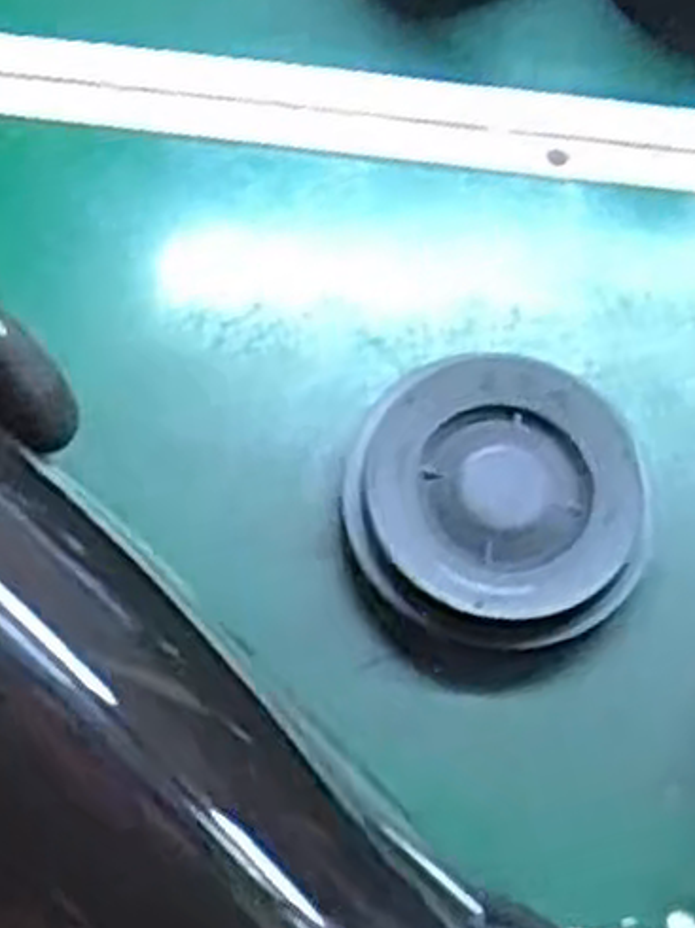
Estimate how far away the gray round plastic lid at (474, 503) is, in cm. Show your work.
Endpoints: (339, 503), (649, 503)
Real span ≈ 12.4 cm
Span in the image = 649 - 339 = 310 px
Focal length ≈ 1510 px
Distance from the camera = focal length × real span / span in the image = 1510 × 12.4 / 310 = 60.4 cm
